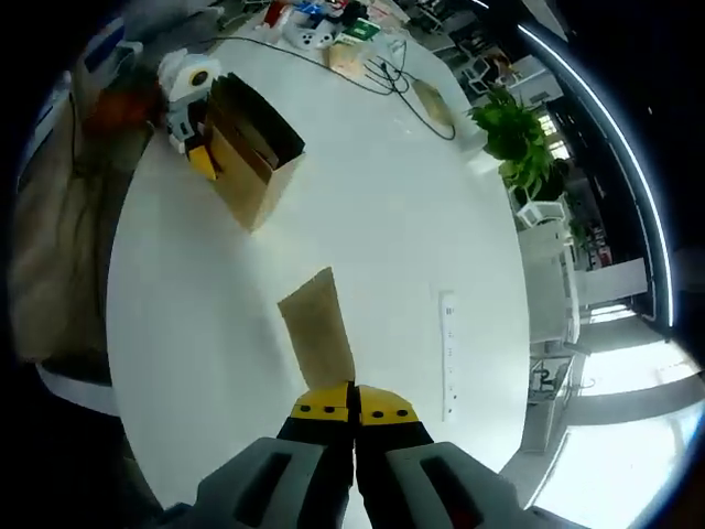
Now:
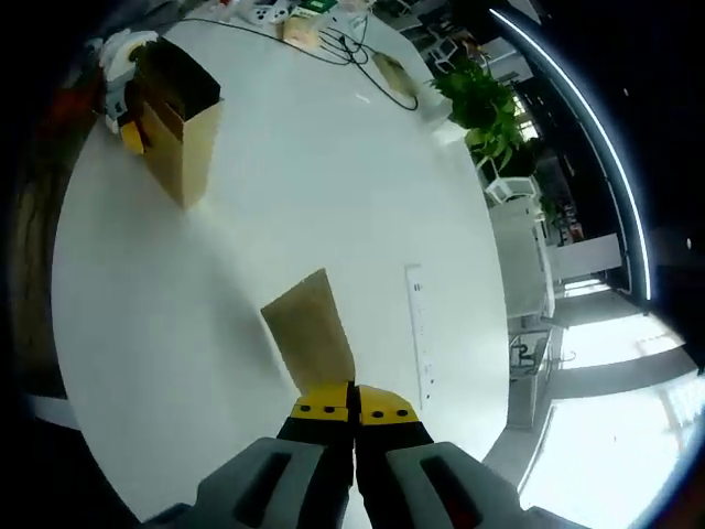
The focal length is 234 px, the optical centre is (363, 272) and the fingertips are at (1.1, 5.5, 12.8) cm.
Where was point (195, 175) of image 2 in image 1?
[267, 206]
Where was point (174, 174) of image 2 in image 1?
[248, 204]
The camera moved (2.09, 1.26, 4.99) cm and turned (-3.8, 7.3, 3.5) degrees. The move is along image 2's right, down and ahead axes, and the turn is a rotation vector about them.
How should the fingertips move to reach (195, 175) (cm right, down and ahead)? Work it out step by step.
In image 1: (267, 206)
Lens distortion: too large to triangulate
Estimated depth ≈ 16.7 cm
Right of the camera ≈ -16.1 cm
Down from the camera ≈ -9.2 cm
Offset = (right, down, depth) − fingertips = (-16.1, -9.2, 16.7) − (1.1, 5.5, 12.8) = (-17.2, -14.7, 3.9) cm
Would closing now pinch that exact spot? no
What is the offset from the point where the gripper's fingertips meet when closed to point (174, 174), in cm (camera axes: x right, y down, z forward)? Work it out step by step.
In image 1: (248, 204)
Lens distortion: too large to triangulate
Estimated depth ≈ 15.0 cm
Right of the camera ≈ -17.6 cm
Down from the camera ≈ -9.1 cm
Offset = (right, down, depth) − fingertips = (-17.6, -9.1, 15.0) − (1.1, 5.5, 12.8) = (-18.7, -14.6, 2.2) cm
Would closing now pinch that exact spot? no
